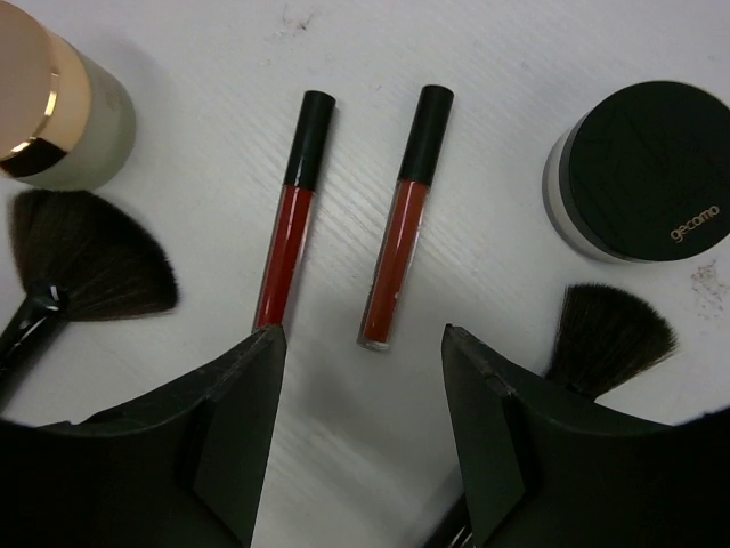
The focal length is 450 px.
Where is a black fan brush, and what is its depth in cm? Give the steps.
Pixel: (89, 265)
Endpoints: (30, 190), (84, 320)
Size in pixels = √((84 - 30)² + (320 - 190)²) = 141 px
Actual size ≈ 5.8 cm
Depth = focal length · actual size / size in pixels = 450 · 5.8 / 141 = 18.5 cm
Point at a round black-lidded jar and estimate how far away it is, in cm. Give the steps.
Pixel: (637, 182)
Endpoints: (637, 85), (637, 260)
Size in pixels = 260 - 85 = 175 px
Actual size ≈ 6.0 cm
Depth = focal length · actual size / size in pixels = 450 · 6.0 / 175 = 15.4 cm
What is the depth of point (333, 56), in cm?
18.1
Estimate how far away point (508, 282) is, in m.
0.177
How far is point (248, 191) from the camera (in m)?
0.182
